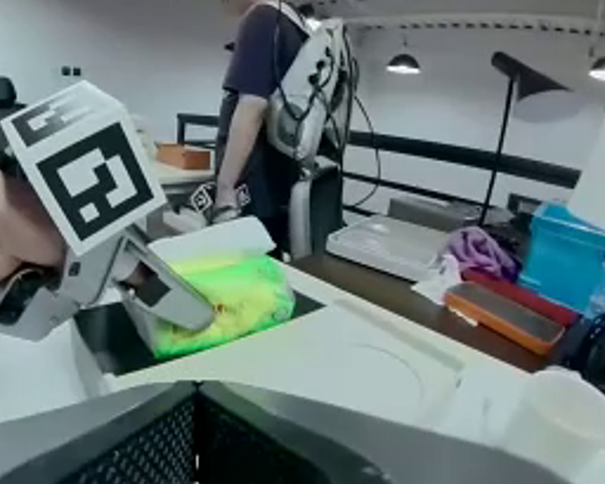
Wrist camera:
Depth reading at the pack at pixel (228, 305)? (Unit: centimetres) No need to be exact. 29 centimeters
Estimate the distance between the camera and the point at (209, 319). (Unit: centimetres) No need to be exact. 27 centimeters
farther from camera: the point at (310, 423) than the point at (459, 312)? nope
